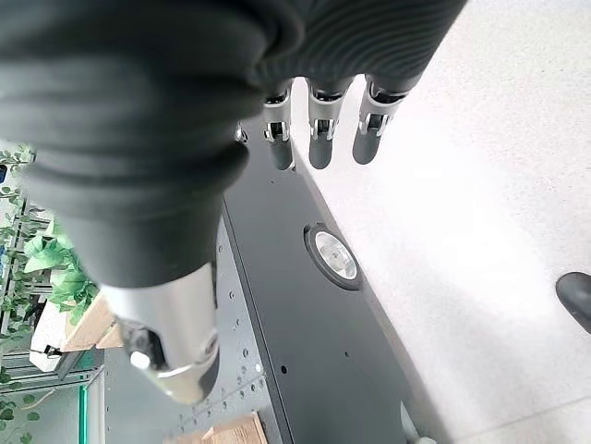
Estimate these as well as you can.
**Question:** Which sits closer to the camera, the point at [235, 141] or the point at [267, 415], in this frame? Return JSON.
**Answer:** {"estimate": "point at [235, 141]"}

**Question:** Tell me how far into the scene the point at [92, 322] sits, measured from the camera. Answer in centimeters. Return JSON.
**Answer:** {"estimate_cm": 54.4}

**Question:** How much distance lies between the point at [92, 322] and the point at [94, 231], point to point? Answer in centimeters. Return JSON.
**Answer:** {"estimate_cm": 60.2}

